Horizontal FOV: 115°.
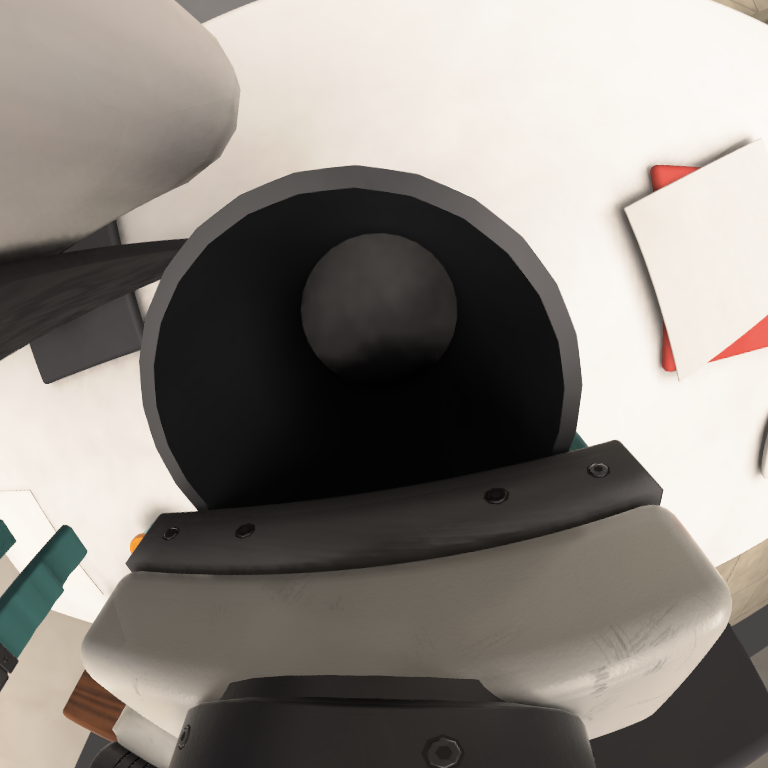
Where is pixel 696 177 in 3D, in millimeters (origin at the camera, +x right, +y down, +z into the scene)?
(312, -206, 250)

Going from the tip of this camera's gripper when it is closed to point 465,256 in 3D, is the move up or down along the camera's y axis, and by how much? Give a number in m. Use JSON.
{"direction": "up", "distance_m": 0.039}

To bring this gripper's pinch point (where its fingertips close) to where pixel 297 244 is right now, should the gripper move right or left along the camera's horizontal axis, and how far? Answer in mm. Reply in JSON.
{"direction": "left", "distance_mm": 33}

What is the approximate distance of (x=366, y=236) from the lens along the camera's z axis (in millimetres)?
177

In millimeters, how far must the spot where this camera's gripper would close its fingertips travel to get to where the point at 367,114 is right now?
255

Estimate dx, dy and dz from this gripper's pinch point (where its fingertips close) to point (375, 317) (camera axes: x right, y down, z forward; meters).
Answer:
(-0.009, -0.036, 0.005)

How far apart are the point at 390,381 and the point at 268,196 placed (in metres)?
0.149

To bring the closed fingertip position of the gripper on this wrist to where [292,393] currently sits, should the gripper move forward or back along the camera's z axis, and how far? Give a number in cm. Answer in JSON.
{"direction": "back", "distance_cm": 3.3}

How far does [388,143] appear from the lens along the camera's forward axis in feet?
0.935

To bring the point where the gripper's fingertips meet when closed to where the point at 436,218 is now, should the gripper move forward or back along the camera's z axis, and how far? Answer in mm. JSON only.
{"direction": "back", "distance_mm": 114}

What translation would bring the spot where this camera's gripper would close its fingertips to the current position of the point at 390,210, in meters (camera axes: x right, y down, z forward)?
(-0.003, -0.043, -0.103)

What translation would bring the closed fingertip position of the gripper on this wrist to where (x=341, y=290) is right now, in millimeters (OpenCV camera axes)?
(-26, -50, 1)

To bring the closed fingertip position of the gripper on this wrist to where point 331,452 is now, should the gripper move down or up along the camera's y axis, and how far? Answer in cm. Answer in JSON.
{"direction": "down", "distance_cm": 2.2}

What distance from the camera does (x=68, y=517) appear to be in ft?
1.605

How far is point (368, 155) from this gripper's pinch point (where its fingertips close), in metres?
0.227

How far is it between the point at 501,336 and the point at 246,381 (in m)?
0.083

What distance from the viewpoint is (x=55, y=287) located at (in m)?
0.094

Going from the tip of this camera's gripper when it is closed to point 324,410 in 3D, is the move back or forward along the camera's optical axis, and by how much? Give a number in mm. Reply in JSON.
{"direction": "back", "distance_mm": 23}

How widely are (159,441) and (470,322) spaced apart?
0.125 m

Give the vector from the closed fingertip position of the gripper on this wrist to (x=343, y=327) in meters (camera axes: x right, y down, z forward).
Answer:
(-0.025, -0.032, 0.008)
